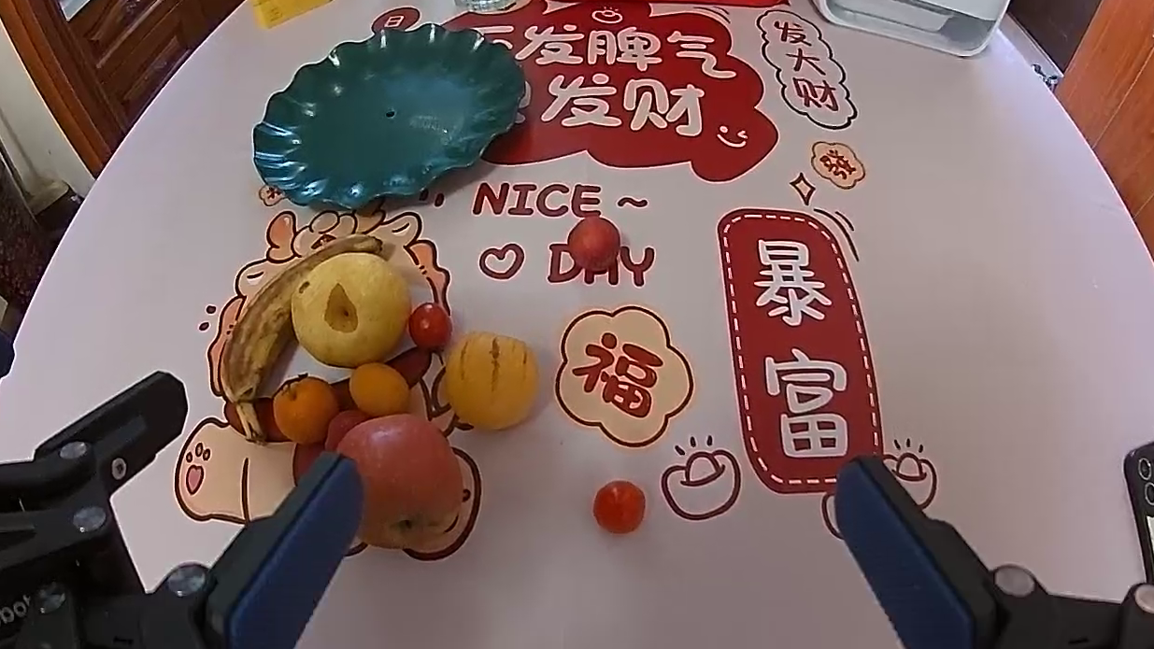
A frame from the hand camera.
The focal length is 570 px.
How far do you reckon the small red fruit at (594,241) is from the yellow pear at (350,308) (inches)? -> They're about 6.1 in apart.
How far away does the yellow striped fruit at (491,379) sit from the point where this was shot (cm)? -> About 28.0 cm.
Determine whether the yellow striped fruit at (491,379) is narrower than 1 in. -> no
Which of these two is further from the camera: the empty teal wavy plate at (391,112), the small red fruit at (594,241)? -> The empty teal wavy plate is further away.
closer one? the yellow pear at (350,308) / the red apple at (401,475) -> Pretty sure it's the red apple.
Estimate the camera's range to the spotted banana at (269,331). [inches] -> Estimated at 12.4 in.
